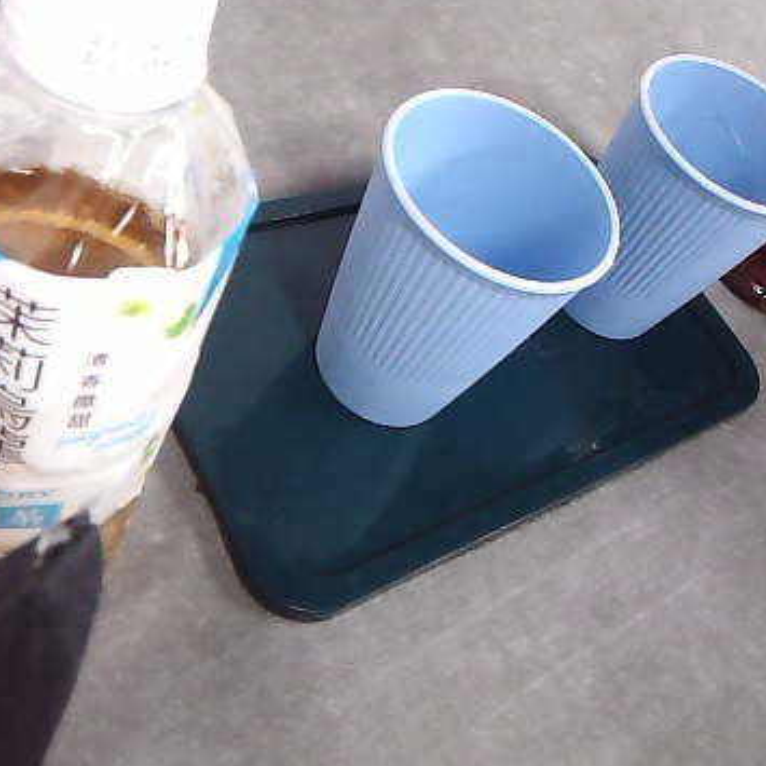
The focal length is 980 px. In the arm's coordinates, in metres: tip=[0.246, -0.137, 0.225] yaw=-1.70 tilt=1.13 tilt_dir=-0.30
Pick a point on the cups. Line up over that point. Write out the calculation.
Cups: at (456, 257)
Going straight down, the gripper lands: below the image
Error right in the image ≈ 0.034 m
Error up in the image ≈ 0.140 m
Image right, in the arm's axes = (cos(yaw), sin(yaw)) = (cos(-1.70), sin(-1.70)) = (-0.129, -0.992)
Image up, in the arm's axes = (-sin(yaw), cos(yaw)) = (0.992, -0.129)
Move = error right × image right + error up × image up = 0.034 × (-0.129, -0.992) + 0.140 × (0.992, -0.129) = (0.134, -0.052) m
New position = tip + move = (0.246, -0.137) + (0.134, -0.052) = (0.380, -0.189) m
Length of the move = √(0.134² + (-0.052)²) = 0.144 m
Already lined up (within 0.02 m)? 0.144 ≥ 0.02, so no
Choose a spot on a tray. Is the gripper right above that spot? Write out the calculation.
Tray: at (380, 516)
Going straight down, the gripper lands: below the image
Error right in the image ≈ 0.045 m
Error up in the image ≈ 0.118 m
Image right, in the arm's axes = (cos(yaw), sin(yaw)) = (cos(-1.70), sin(-1.70)) = (-0.129, -0.992)
Image up, in the arm's axes = (-sin(yaw), cos(yaw)) = (0.992, -0.129)
Move = error right × image right + error up × image up = 0.045 × (-0.129, -0.992) + 0.118 × (0.992, -0.129) = (0.111, -0.060) m
New position = tip + move = (0.246, -0.137) + (0.111, -0.060) = (0.357, -0.197) m
Length of the move = √(0.111² + (-0.060)²) = 0.126 m
Lined up (within 0.02 m)? 0.126 ≥ 0.02, so no
